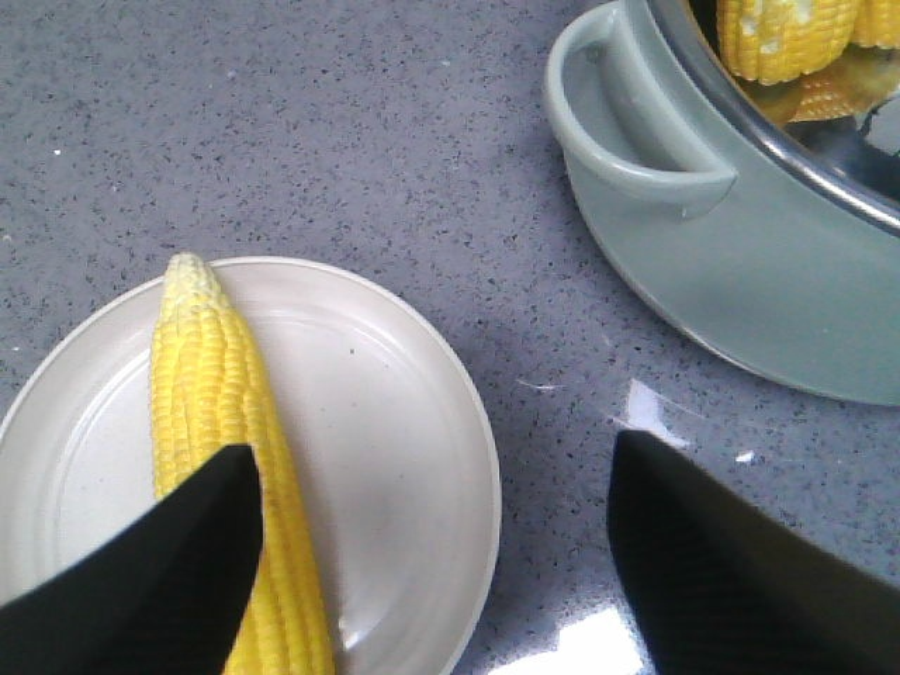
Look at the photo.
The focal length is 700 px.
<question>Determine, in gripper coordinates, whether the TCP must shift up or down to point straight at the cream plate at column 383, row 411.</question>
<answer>In the gripper's frame, the vertical direction toward the cream plate at column 383, row 411 is down.</answer>
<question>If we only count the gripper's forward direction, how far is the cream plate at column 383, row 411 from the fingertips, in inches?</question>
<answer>About 6.0 inches along the axis.</answer>
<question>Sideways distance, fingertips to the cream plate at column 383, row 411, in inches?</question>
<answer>0.8 inches to the left to line up with the cream plate at column 383, row 411.</answer>
